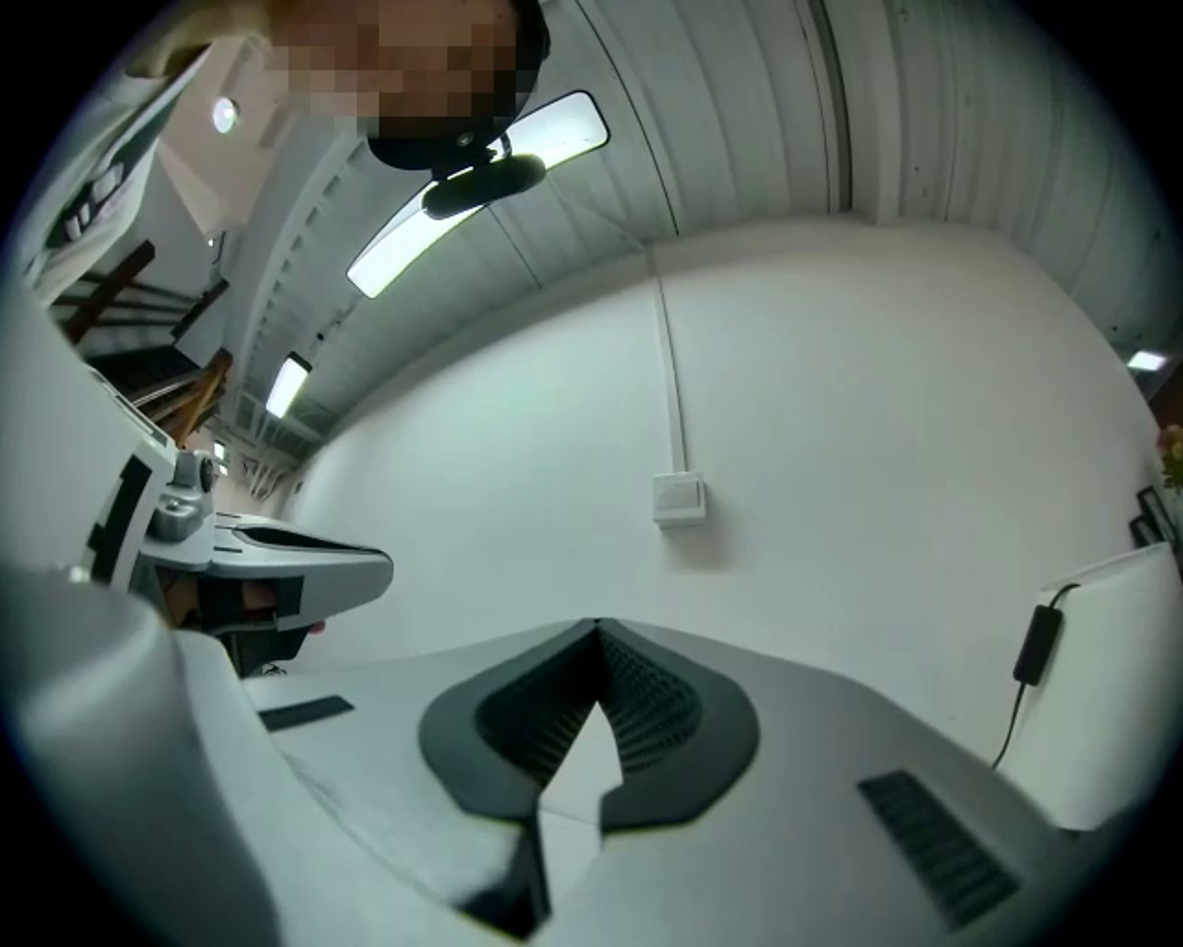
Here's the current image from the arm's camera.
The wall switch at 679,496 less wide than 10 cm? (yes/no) yes
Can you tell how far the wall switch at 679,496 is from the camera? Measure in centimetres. Its depth is about 42.3 cm.
